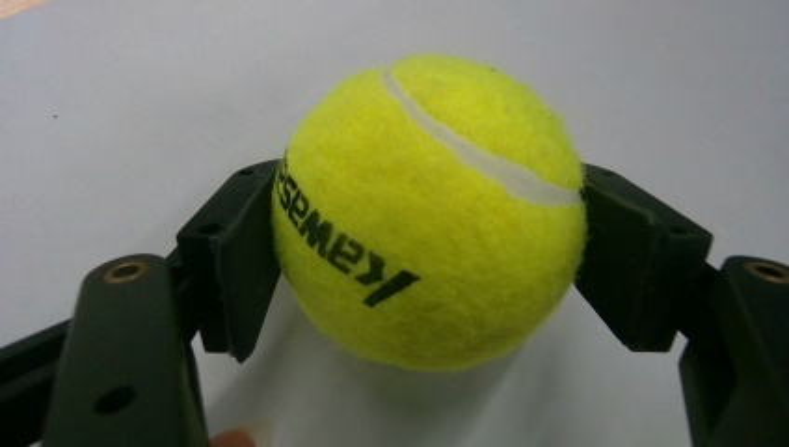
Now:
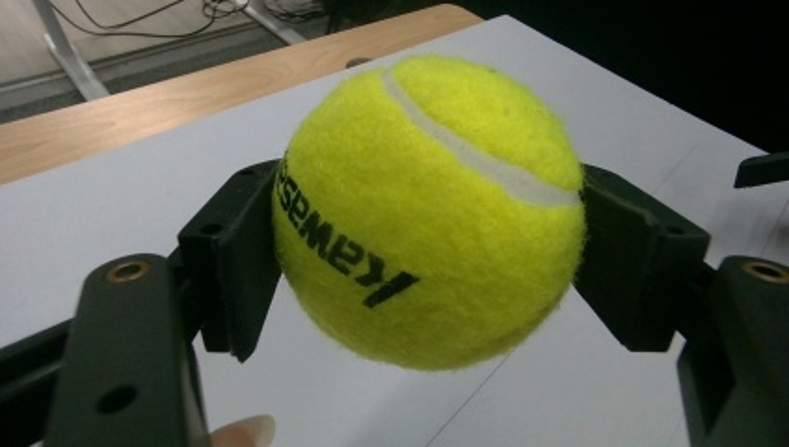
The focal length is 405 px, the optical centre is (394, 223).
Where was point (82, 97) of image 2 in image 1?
out of view
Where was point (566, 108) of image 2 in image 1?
[663, 30]
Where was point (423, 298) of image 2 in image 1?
moved
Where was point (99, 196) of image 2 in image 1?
out of view
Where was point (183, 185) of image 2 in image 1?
out of view
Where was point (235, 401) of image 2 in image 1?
out of view
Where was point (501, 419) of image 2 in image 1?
out of view
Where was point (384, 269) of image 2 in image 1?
moved
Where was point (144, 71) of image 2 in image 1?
out of view
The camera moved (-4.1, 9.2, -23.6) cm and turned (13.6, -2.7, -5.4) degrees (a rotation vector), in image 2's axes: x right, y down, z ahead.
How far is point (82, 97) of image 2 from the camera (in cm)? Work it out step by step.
Same point in image 1: out of view, so can't triangulate
Depth by eye: about 133.8 cm
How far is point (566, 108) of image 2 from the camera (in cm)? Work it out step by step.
Same point in image 1: (663, 30)
Lens distortion: small
Corrected for the turn = (663, 30) rotated by (-13.6, 2.7, 5.4) degrees = (682, 159)
Disparity in x = 682 - 566 = 116 px
Pixels from centre = 682 - 394 = 288 px
Depth = (focal length * move right - pixels from centre * move ahead) / disparity = (405 * (-4.1) - 288 * (-23.6)) / 116 = (-1660.5 - (-6796.8)) / 116 = 5136.3 / 116 = 44.3 cm
